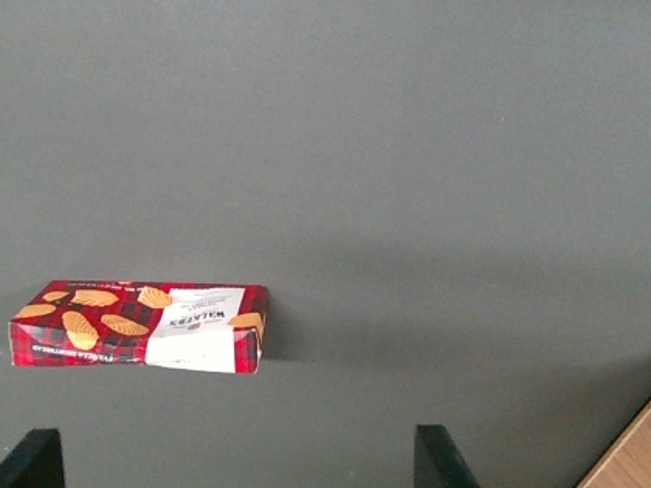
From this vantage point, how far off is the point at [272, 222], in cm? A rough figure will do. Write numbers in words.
Fifty-seven centimetres

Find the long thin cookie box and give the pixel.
[140, 326]

